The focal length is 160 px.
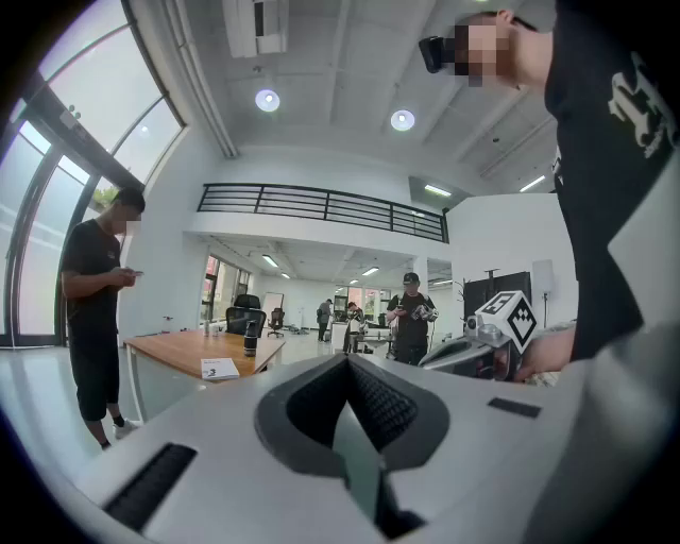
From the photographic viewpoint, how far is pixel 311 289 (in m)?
6.06

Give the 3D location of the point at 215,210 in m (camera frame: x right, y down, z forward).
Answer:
(-2.984, -1.482, 3.013)

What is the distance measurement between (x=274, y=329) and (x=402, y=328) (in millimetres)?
5215

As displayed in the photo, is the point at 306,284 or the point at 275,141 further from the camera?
the point at 306,284

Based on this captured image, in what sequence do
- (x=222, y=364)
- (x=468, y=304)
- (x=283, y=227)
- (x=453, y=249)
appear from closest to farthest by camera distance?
(x=222, y=364), (x=468, y=304), (x=283, y=227), (x=453, y=249)

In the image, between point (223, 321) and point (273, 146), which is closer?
point (273, 146)

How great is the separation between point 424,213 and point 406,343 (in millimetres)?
3444

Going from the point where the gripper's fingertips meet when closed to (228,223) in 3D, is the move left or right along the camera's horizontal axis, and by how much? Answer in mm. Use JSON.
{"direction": "left", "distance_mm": 2355}

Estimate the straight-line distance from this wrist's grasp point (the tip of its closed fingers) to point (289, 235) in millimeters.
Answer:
3143

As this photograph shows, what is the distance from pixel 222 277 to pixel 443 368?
6.56 meters

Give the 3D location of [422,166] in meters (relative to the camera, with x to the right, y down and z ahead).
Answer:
(2.277, -3.128, 3.849)

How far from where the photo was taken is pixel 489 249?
7.959 ft

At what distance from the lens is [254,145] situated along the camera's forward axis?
3.22 metres

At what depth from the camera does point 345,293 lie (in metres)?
6.04

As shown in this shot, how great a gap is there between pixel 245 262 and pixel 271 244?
3.06m

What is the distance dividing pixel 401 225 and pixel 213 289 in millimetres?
5896

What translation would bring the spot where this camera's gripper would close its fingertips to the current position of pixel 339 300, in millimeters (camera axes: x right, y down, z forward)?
(-154, 917, 5849)

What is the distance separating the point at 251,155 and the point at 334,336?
5744 millimetres

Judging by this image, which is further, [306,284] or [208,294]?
[306,284]

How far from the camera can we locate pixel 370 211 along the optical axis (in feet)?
11.50

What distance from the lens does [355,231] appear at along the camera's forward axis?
3.19m

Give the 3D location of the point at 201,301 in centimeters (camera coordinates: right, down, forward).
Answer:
(-390.2, 73.9, 353.9)

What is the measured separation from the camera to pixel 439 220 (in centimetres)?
385.2

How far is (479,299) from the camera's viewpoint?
2.11 m

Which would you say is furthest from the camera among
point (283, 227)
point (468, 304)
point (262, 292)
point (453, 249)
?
point (262, 292)

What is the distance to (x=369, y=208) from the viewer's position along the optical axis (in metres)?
3.52

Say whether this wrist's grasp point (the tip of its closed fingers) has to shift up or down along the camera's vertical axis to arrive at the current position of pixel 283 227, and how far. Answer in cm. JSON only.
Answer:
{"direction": "up", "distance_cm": 96.3}
